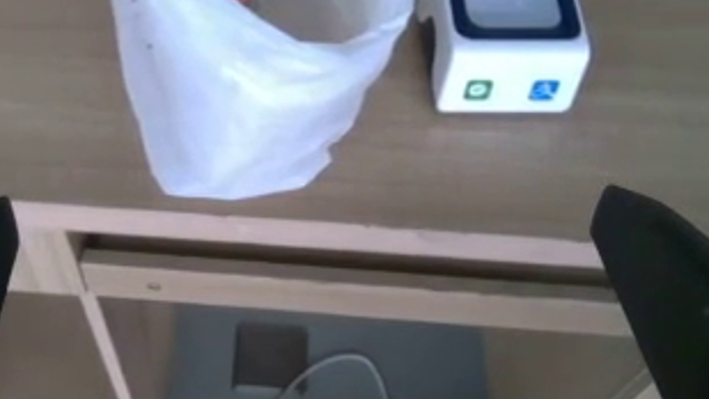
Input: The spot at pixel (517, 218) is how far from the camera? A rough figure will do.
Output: roughly 0.49 m
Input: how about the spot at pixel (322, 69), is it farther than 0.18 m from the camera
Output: yes
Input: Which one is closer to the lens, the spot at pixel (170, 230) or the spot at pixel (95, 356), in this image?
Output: the spot at pixel (170, 230)
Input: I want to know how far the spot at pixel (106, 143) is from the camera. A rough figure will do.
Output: roughly 0.48 m
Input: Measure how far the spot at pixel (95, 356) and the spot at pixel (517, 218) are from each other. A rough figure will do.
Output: roughly 0.69 m
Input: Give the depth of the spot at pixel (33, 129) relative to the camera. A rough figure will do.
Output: roughly 0.48 m
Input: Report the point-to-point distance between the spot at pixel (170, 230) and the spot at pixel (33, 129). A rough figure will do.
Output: roughly 0.12 m
